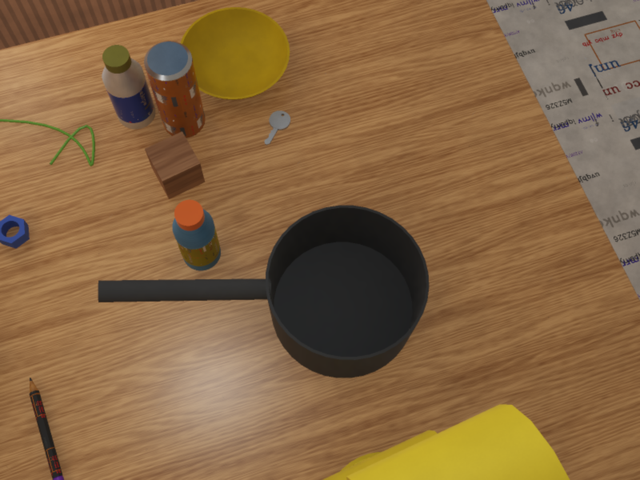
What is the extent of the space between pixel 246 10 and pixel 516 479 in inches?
29.93

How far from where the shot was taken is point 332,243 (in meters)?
0.916

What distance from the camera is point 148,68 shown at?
85.3 centimetres

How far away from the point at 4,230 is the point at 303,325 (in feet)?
1.211

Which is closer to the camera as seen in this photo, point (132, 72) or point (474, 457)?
point (474, 457)

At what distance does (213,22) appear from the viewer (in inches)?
39.78

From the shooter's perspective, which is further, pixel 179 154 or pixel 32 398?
pixel 179 154

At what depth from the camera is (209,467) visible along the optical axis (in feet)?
2.690

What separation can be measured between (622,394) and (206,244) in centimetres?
48.8

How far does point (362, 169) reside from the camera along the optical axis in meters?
0.960

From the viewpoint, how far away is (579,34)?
203.1cm

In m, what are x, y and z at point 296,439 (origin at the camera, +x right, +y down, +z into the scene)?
(-0.025, 0.214, 0.833)

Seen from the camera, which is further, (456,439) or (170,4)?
(170,4)

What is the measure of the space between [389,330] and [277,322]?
0.149 meters

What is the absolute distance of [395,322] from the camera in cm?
88.1

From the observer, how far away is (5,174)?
0.947 metres

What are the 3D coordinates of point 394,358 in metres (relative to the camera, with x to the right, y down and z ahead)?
(0.082, 0.131, 0.864)

